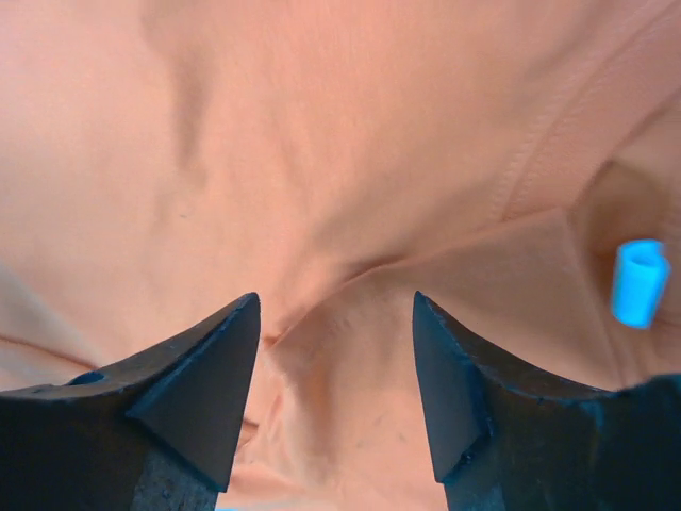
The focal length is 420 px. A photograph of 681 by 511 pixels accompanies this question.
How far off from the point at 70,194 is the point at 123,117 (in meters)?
0.061

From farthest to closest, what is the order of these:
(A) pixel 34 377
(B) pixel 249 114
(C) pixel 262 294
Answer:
(A) pixel 34 377 → (C) pixel 262 294 → (B) pixel 249 114

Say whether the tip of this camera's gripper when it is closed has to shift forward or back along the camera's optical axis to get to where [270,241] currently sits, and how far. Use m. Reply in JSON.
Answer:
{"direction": "forward", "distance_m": 0.033}

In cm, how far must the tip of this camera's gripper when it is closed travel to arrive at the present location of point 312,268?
3.4

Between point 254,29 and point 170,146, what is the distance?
0.212ft

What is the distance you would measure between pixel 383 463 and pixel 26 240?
0.790 ft

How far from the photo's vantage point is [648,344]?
140 mm

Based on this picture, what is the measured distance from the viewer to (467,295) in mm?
155

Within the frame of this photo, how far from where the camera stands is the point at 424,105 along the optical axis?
0.463ft

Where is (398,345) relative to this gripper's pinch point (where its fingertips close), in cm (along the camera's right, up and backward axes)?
(2.6, -2.0, -2.6)

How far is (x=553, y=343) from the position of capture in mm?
151

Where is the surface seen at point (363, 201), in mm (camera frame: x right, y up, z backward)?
(5, 20, -160)

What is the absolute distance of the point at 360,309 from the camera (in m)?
0.172

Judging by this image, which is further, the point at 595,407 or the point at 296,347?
the point at 296,347

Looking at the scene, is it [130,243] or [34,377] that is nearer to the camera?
[130,243]

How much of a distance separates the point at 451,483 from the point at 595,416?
5.9cm

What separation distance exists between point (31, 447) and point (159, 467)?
29 millimetres

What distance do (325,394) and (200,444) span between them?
0.104 m

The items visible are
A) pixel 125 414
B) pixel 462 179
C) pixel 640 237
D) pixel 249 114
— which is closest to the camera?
pixel 125 414

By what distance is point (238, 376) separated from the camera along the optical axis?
0.123 meters

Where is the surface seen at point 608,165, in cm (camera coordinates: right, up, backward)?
(7.6, 2.6, -12.2)

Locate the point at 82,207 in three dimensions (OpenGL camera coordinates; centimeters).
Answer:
(-14.1, 2.4, -21.9)

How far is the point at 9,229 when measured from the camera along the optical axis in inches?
9.82

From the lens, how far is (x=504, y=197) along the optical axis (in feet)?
0.461

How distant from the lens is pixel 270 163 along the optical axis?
0.170 m

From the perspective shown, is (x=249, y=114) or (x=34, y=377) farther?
(x=34, y=377)

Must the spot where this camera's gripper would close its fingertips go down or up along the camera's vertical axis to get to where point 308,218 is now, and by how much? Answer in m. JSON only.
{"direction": "up", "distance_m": 0.033}
